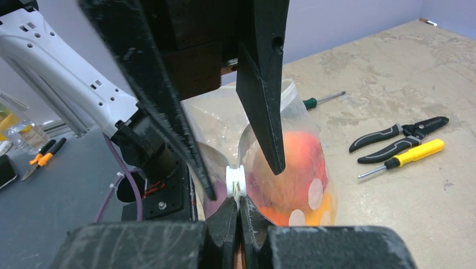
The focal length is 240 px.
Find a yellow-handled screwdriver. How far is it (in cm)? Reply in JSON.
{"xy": [430, 148], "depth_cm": 37.4}
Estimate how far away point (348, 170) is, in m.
0.400
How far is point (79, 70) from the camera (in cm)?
35.3
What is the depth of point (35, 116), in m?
0.700
